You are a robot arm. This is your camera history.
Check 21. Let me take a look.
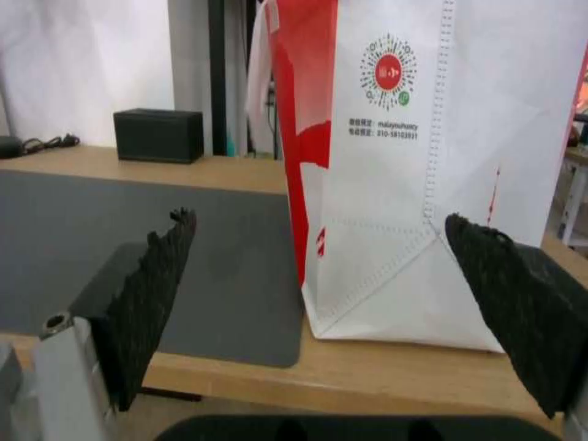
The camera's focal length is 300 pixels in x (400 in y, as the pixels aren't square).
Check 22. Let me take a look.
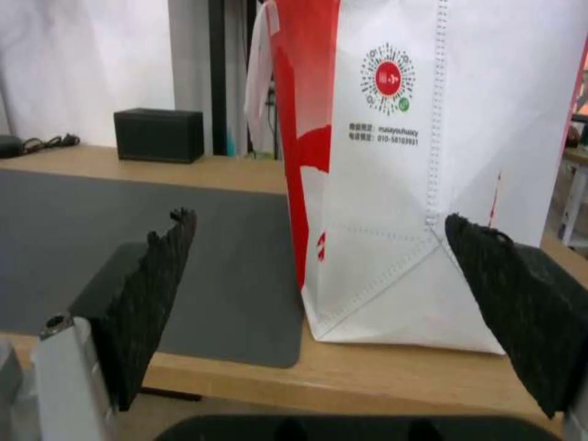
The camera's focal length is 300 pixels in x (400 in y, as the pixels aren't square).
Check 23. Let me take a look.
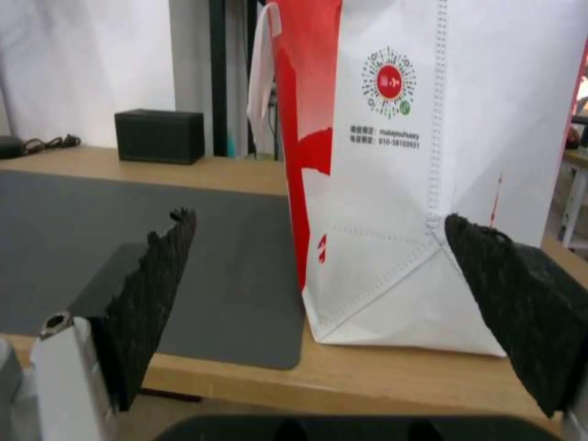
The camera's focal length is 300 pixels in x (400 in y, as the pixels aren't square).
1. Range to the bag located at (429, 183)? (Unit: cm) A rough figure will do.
Depth: 26 cm.
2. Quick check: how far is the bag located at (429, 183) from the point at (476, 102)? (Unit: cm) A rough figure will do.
Close to 6 cm.
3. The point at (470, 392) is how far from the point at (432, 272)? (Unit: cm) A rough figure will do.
I'd say 9 cm.
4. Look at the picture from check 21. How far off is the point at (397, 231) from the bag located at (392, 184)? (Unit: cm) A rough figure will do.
Roughly 3 cm in a straight line.
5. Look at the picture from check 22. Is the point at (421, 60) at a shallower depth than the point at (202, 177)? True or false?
True
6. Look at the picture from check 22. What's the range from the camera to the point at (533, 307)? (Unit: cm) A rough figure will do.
Estimated at 8 cm.
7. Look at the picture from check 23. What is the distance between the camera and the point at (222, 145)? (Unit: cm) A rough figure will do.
Close to 104 cm.
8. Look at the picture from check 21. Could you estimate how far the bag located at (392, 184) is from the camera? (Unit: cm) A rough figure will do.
26 cm, roughly.
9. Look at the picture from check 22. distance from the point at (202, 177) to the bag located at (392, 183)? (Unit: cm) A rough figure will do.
About 56 cm, straight-line.
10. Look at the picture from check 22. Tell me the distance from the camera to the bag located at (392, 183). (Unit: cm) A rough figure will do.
The camera is 26 cm from the bag located at (392, 183).
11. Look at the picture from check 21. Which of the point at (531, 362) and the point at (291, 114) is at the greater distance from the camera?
That's the point at (291, 114).
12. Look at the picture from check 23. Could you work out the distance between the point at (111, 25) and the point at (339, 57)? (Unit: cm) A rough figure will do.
Roughly 88 cm.
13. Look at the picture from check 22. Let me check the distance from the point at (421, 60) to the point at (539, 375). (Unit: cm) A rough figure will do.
Roughly 21 cm.
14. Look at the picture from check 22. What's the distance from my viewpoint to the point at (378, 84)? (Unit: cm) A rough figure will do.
Around 25 cm.
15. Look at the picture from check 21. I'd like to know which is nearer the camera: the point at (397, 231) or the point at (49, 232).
Pretty sure it's the point at (397, 231).
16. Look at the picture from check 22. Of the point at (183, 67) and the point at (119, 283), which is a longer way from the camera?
The point at (183, 67), by depth.
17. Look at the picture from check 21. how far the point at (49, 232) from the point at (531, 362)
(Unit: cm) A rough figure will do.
60 cm or so.
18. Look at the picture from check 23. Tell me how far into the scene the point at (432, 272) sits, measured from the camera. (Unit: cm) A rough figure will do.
Maybe 27 cm.
